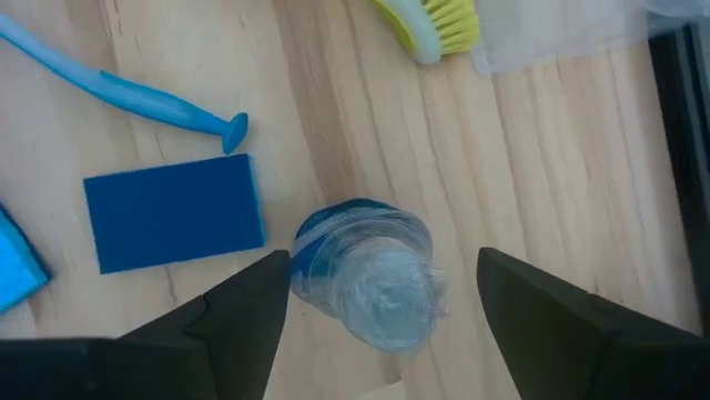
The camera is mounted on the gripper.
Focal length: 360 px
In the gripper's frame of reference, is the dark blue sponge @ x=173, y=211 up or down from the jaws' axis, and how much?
Go 3.2cm down.
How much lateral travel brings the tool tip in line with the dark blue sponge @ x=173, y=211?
For the dark blue sponge @ x=173, y=211: 12.6cm left.
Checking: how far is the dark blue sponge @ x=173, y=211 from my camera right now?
It's 23.2cm away.
